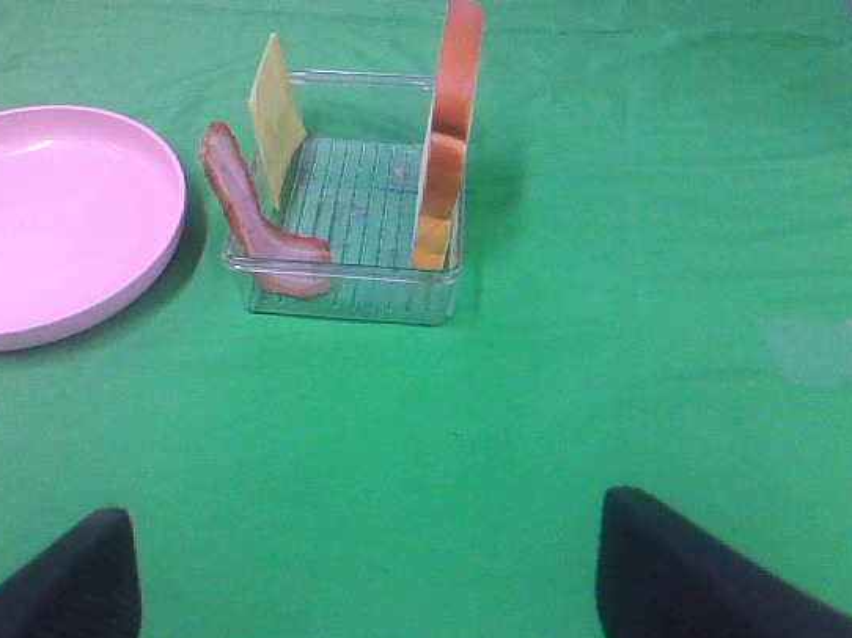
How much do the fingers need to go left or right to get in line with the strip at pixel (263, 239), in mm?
left by 46 mm

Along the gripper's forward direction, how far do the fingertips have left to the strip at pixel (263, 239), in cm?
about 34.7 cm

